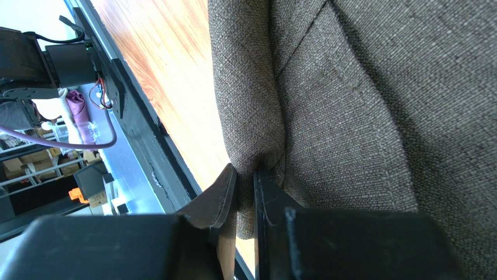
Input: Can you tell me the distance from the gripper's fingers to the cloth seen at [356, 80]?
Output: 8.0 cm, roughly.
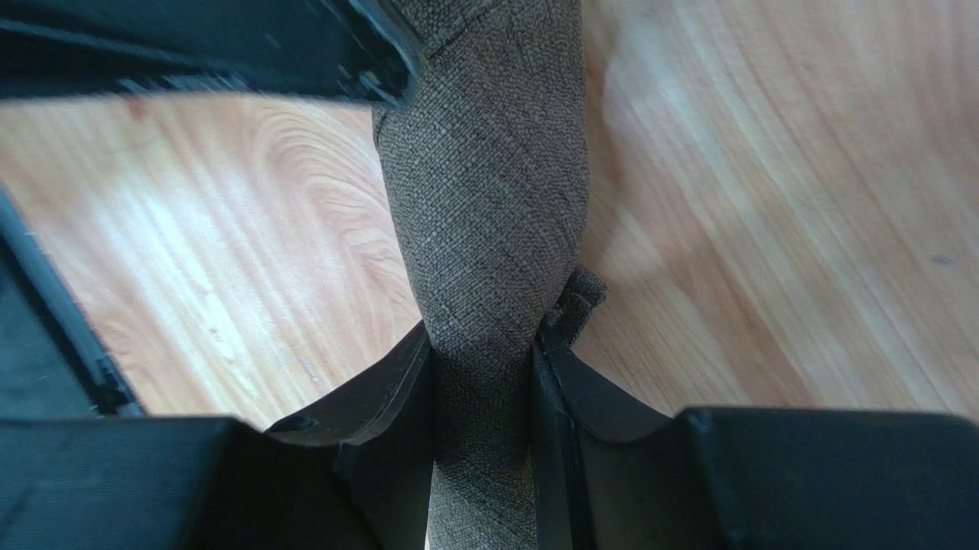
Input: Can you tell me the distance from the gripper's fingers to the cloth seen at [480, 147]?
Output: 6.1 cm, roughly.
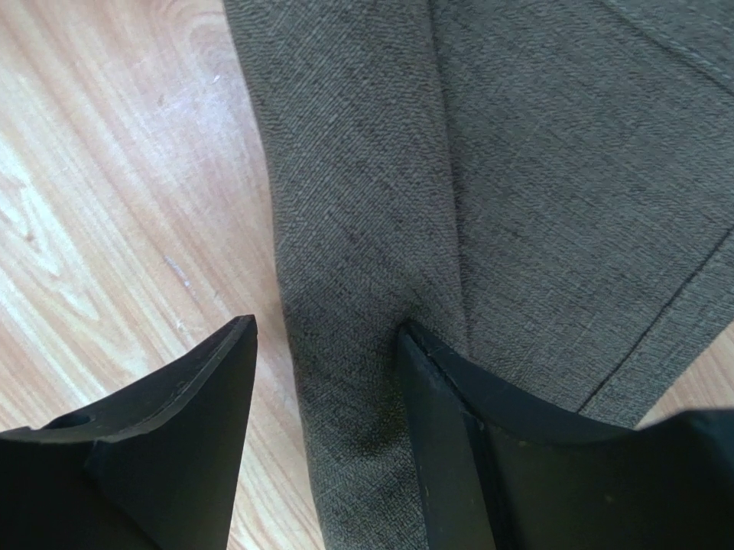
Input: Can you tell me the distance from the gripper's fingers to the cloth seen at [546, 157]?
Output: 8.1 cm, roughly.
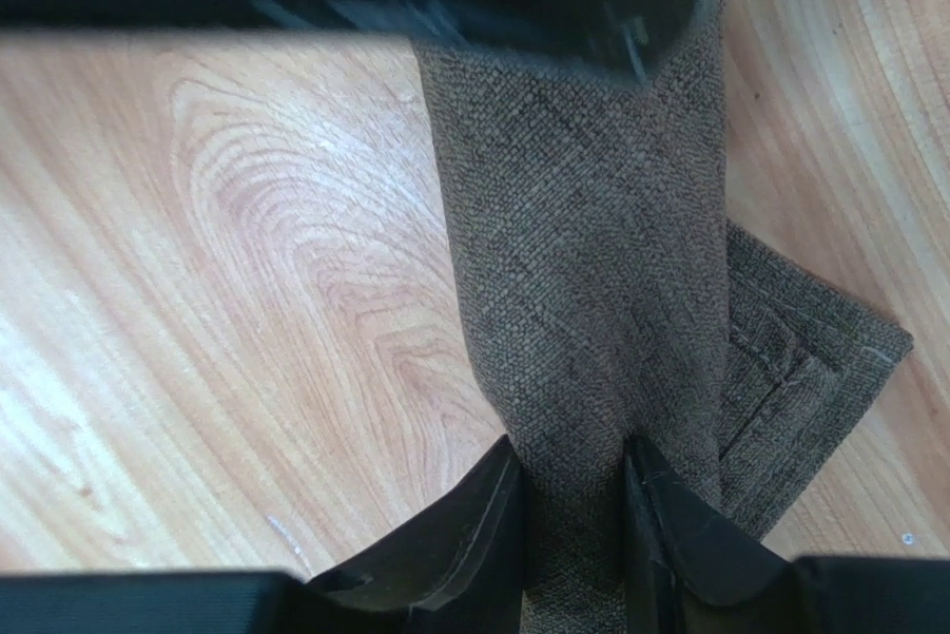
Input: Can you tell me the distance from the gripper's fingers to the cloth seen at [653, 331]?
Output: 3.8 cm, roughly.
